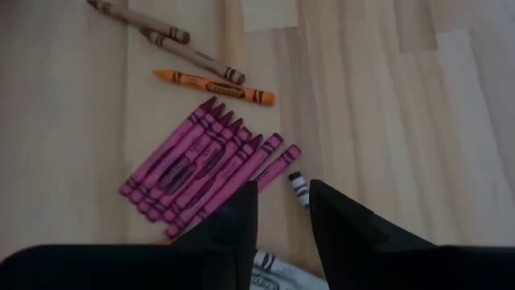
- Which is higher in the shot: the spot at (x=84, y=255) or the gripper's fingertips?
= The gripper's fingertips.
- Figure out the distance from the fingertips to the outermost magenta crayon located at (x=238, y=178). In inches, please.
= 3
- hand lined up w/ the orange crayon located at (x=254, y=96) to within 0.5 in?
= No.
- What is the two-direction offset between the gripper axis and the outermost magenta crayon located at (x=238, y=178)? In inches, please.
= left by 1, down by 1
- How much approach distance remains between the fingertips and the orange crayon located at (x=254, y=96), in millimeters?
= 89
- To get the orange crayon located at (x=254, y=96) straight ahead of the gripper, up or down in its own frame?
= up
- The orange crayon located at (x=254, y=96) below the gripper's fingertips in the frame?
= No.
